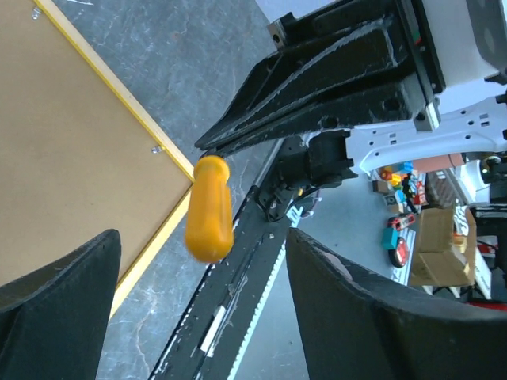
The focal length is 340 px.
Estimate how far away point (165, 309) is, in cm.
45.8
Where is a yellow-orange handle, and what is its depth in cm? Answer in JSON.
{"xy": [208, 233], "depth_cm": 12.4}
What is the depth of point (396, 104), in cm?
16.8
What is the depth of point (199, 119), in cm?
55.3
